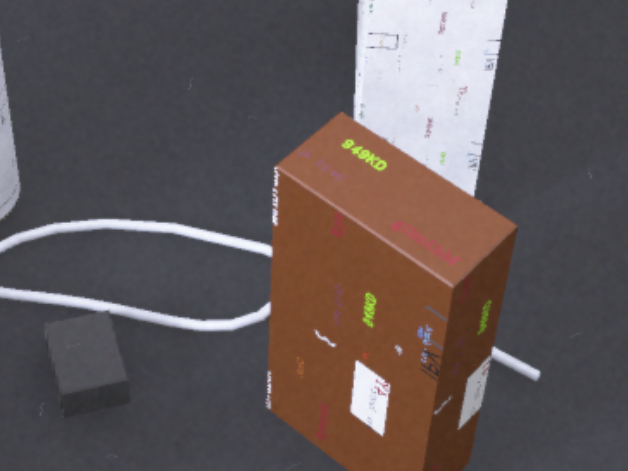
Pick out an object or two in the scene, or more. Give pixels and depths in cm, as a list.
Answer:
- block (87, 363): 75.9 cm

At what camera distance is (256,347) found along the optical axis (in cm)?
79.3

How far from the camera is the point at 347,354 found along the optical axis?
0.690m

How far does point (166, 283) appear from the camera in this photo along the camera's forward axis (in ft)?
2.674

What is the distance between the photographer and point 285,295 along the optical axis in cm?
69.6

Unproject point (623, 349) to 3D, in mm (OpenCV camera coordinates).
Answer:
(147, 54, 802)

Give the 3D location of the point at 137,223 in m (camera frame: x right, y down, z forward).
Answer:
(-0.089, -0.006, 0.832)

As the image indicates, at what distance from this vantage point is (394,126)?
0.784 m

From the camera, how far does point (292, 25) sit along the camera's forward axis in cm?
93.4

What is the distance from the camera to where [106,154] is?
2.844 ft

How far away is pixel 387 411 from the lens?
2.282 ft
